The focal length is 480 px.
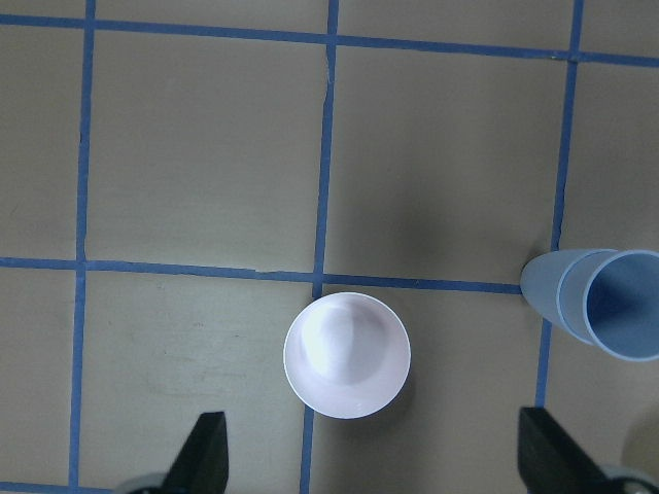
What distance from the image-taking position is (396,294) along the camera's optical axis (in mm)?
481

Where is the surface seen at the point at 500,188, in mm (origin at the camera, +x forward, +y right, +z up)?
(477, 168, 60)

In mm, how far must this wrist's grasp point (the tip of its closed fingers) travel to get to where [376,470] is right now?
374

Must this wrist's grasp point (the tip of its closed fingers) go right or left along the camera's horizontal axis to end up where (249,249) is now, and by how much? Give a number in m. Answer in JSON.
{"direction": "left", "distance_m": 0.095}

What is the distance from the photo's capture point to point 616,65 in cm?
47.2

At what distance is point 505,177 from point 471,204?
0.043 meters

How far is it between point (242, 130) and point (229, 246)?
0.379 ft

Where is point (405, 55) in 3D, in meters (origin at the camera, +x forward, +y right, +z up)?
(0.468, 0.071, 0.190)

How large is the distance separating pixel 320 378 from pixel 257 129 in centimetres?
25.5

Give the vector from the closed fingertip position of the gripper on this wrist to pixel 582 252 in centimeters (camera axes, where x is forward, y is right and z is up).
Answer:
(22.7, 19.0, 5.4)

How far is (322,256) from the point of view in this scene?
0.478 meters

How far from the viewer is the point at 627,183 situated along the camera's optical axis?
479mm

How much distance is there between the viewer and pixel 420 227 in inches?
18.81

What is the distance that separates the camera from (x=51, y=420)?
0.482 m

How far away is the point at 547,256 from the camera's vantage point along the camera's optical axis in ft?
1.454

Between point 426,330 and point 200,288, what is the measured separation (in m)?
0.232

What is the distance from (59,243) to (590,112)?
1.782 ft

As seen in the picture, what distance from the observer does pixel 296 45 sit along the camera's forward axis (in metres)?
0.466

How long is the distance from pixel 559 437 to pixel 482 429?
0.402m

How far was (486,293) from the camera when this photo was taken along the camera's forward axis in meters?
0.483

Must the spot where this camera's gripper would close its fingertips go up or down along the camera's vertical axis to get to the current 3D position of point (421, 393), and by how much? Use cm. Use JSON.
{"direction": "down", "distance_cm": 9.0}

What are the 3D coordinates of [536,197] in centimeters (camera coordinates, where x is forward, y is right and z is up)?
(47.8, 20.5, 5.2)
